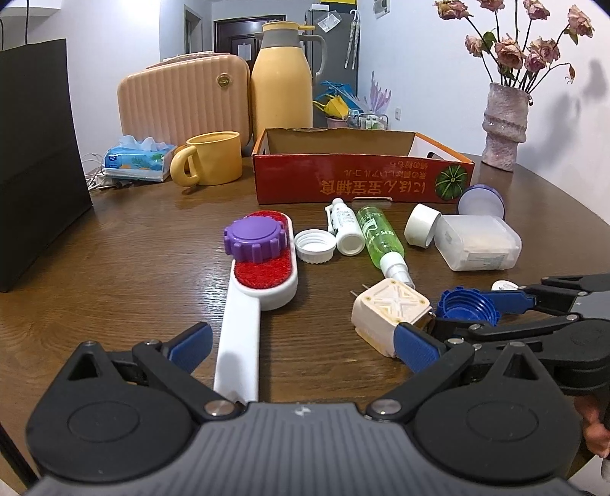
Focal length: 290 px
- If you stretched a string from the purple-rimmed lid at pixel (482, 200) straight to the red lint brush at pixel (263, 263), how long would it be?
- 0.275 meters
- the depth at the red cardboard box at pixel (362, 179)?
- 0.371 meters
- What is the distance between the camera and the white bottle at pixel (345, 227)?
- 0.282 meters
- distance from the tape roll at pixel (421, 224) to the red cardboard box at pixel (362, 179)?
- 0.126 meters
